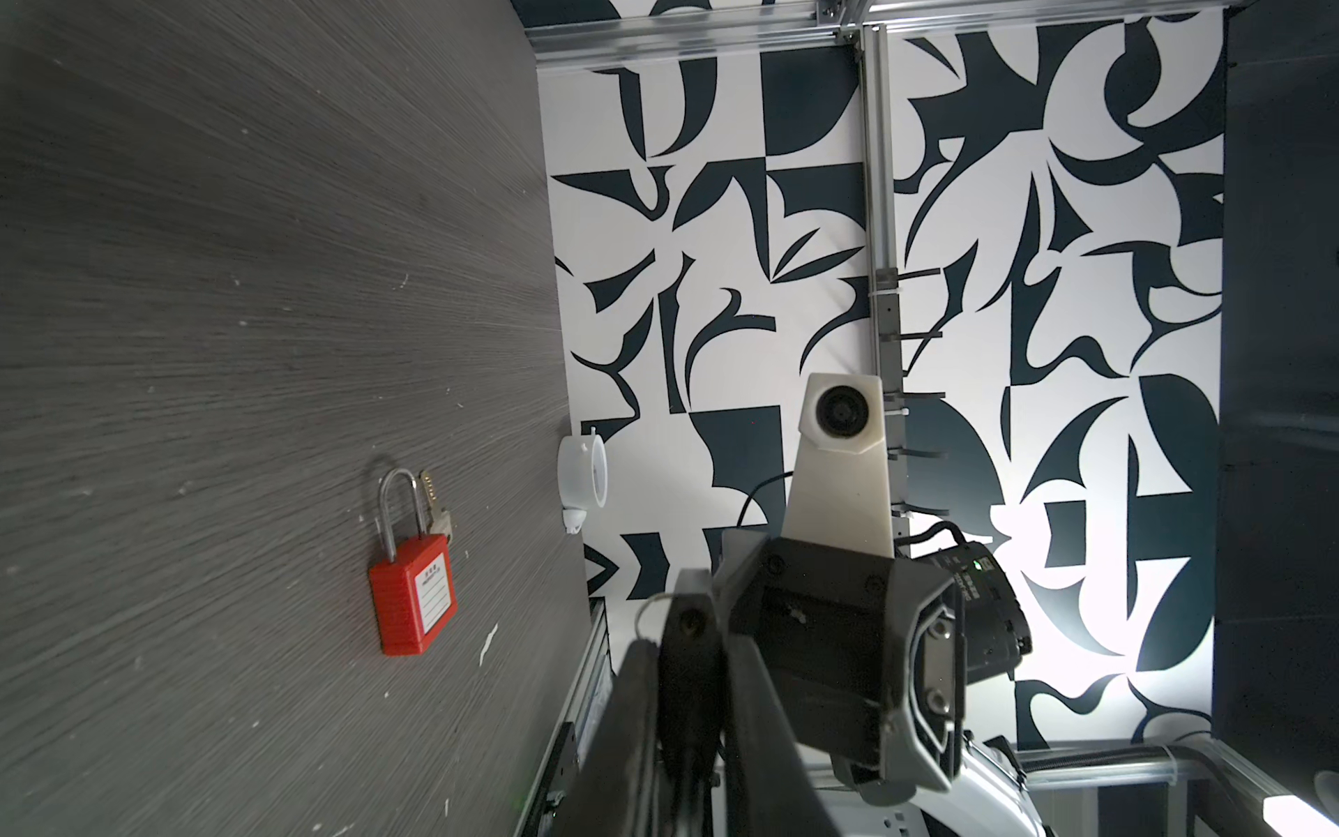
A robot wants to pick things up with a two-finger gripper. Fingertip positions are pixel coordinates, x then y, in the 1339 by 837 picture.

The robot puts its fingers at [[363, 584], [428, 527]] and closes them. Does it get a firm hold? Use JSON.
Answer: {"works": true}

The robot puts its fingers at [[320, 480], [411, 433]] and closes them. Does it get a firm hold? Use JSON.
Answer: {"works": false, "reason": "misses"}

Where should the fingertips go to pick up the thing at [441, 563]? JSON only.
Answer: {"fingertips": [[361, 583], [430, 532]]}

